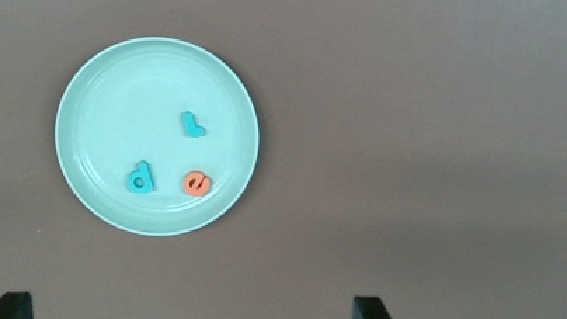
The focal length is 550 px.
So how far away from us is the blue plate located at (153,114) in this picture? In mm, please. It's about 544 mm away.
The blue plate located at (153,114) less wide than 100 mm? no
